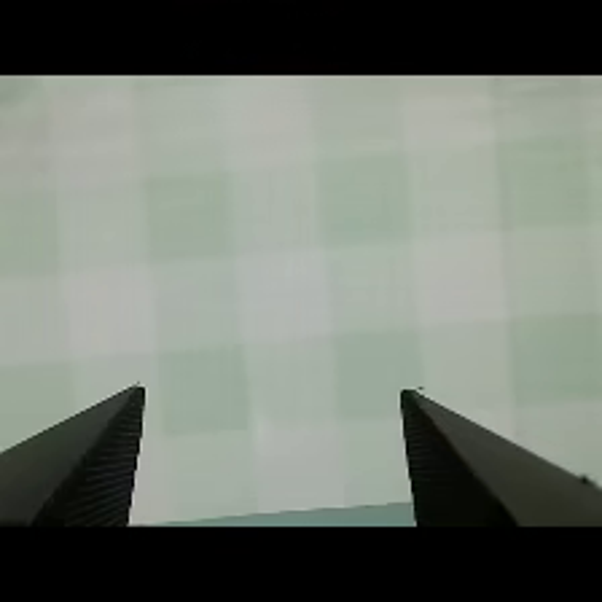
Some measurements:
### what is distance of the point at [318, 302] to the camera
~11.4 in.

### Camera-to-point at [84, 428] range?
~3.9 in.

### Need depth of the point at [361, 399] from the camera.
~11.5 in.

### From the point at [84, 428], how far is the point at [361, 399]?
~8.1 in.

